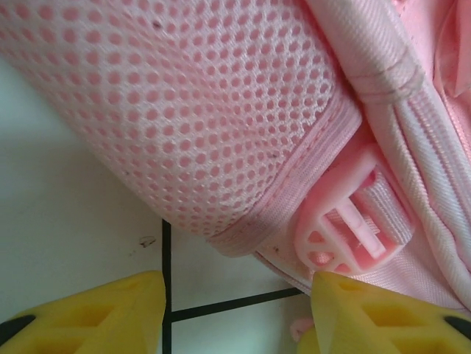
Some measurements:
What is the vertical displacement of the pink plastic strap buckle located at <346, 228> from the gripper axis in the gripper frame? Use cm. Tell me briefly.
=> 2.1 centimeters up in the tool frame.
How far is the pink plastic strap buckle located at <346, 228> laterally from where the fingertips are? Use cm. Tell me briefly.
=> My estimate is 3.2 centimeters right.
